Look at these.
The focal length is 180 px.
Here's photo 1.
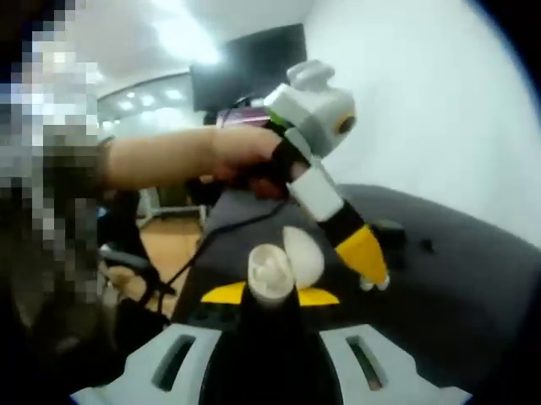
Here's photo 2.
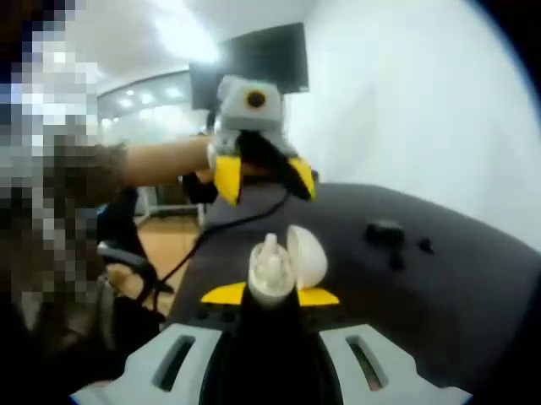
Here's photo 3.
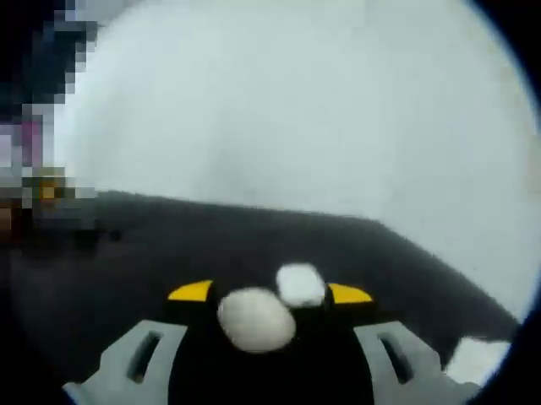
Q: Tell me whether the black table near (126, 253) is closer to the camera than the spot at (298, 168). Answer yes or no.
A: Yes.
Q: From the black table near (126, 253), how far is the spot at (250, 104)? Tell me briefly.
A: roughly 55.7 cm
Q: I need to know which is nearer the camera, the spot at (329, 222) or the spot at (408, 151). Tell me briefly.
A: The spot at (408, 151) is the nearer one.
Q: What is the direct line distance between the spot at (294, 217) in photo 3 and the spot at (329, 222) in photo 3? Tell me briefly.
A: Looks like 11.1 cm.
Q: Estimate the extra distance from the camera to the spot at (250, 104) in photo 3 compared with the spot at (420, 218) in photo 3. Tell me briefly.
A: Around 22.7 cm, I think.
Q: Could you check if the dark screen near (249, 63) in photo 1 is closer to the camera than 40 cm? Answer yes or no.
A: No.
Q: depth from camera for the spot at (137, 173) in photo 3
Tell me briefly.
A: Close to 62.2 cm.
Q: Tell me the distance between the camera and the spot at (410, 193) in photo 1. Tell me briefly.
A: Around 56.0 cm.
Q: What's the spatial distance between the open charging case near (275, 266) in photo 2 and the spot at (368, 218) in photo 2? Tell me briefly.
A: They're about 27.4 cm apart.
